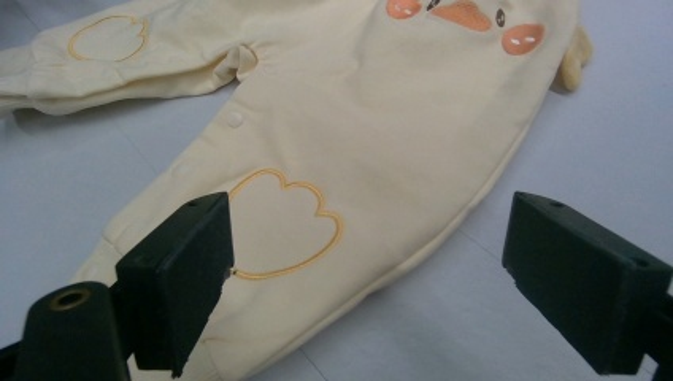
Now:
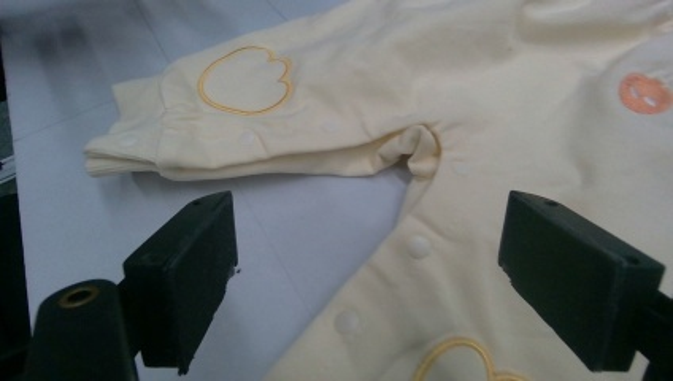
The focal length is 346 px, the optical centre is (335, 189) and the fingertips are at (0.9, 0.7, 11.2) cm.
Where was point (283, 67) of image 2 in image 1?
[141, 26]
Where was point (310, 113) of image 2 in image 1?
[160, 51]
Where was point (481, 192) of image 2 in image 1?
[285, 82]
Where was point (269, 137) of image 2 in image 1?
[124, 69]
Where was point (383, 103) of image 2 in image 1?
[216, 37]
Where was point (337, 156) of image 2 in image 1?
[185, 80]
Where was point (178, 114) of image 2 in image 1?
[46, 62]
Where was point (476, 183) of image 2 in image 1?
[281, 76]
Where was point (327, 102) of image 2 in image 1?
[174, 42]
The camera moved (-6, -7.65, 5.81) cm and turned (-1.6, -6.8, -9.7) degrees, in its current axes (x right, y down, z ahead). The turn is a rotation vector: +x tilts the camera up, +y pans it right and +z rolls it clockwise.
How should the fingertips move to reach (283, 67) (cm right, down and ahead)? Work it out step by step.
Match in image 1: (141, 26)
Lens distortion: small
With the camera's turn undone = (141, 26) rotated by (1.6, 6.8, 9.7) degrees = (218, -3)
Disparity in y = -3 - 67 = -70 px
Pixels from centre = -3 - 189 = -192 px
Depth = (focal length * move down - pixels from centre * move ahead) / disparity = (346 * (-7.65) - (-192) * 5.81) / (-70) = (-2646.9 - (-1115.52)) / (-70) = -1531.38 / (-70) = 21.9 cm
Right of the camera = (x - centre x) * depth / focal length = (283 - 335) * 21.9 / 346 = -3.3 cm
Down from the camera = (y - centre y) * depth / focal length = (67 - 189) * 21.9 / 346 = -7.7 cm
Offset = (right, down, depth) - fingertips = (-3.3, -7.7, 21.9) - (0.9, 0.7, 11.2) = (-4.2, -8.4, 10.7) cm
Between the fingers? no
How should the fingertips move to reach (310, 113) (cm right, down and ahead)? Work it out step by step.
Match in image 1: (160, 51)
Lens distortion: small
With the camera's turn undone = (160, 51) rotated by (1.6, 6.8, 9.7) degrees = (232, 23)
Disparity in y = 23 - 113 = -90 px
Pixels from centre = 23 - 189 = -166 px
Depth = (focal length * move down - pixels from centre * move ahead) / disparity = (346 * (-7.65) - (-166) * 5.81) / (-90) = (-2646.9 - (-964.46)) / (-90) = -1682.44 / (-90) = 18.7 cm
Right of the camera = (x - centre x) * depth / focal length = (310 - 335) * 18.7 / 346 = -1.4 cm
Down from the camera = (y - centre y) * depth / focal length = (113 - 189) * 18.7 / 346 = -4.1 cm
Offset = (right, down, depth) - fingertips = (-1.4, -4.1, 18.7) - (0.9, 0.7, 11.2) = (-2.3, -4.8, 7.5) cm
Between the fingers? no
